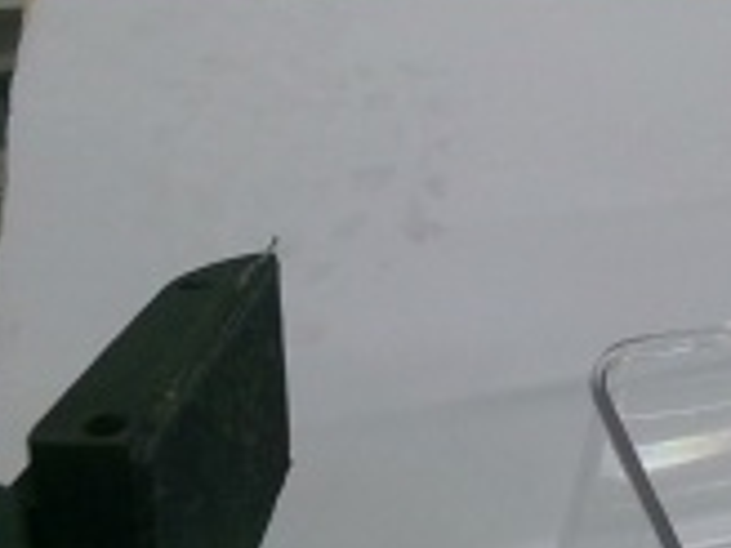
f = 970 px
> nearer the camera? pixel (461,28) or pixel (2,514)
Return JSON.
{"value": "pixel (2,514)"}
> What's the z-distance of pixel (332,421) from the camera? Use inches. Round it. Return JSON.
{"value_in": 10}
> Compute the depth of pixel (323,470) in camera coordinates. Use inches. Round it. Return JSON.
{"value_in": 9}
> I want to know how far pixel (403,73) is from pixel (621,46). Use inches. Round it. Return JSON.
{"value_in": 4}
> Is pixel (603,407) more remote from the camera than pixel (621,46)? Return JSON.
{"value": false}
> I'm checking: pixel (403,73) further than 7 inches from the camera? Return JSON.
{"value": true}
